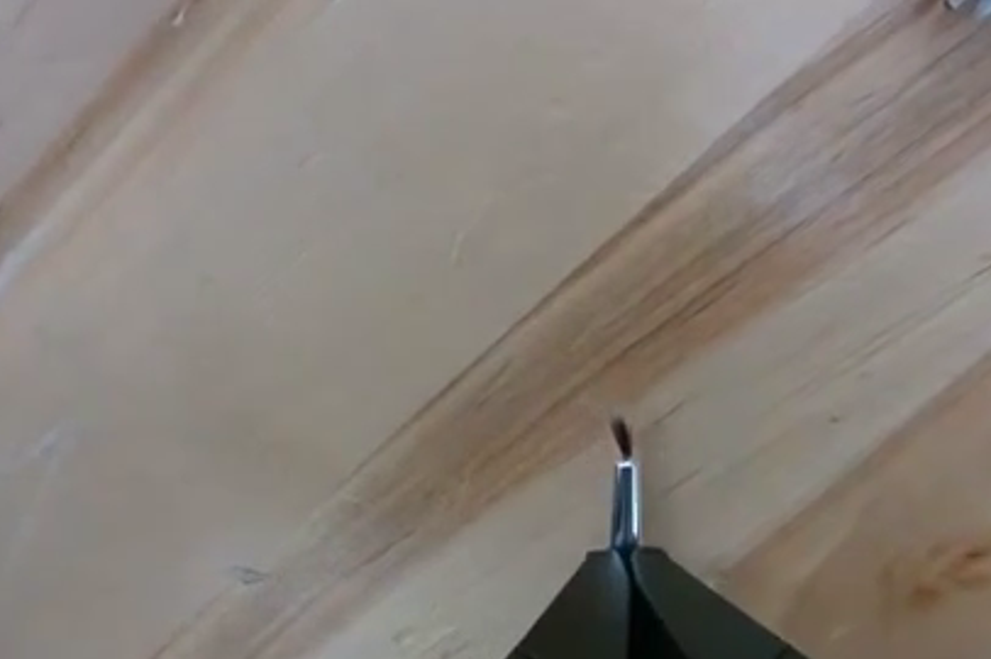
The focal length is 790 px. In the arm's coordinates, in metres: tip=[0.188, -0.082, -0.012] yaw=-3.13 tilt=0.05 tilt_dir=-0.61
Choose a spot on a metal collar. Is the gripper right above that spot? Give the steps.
Metal collar: at (623, 513)
Where the gripper would land: (625, 565)
Offset right in the picture ≈ -0.001 m
Offset up in the picture ≈ 0.008 m
Picture right, in the arm's axes = (cos(yaw), sin(yaw)) = (cos(-3.13), sin(-3.13)) = (-1.000, -0.012)
Picture up, in the arm's axes = (-sin(yaw), cos(yaw)) = (0.012, -1.000)
Move = offset right · picture right + offset up · picture up = -0.001 · (-1.000, -0.012) + 0.008 · (0.012, -1.000) = (0.001, -0.008) m
New position = tip + move = (0.188, -0.082) + (0.001, -0.008) = (0.189, -0.090) m
Length of the move = √(0.001² + (-0.008)²) = 0.008 m
Lined up (within 0.02 m)? 0.008 < 0.02, so yes
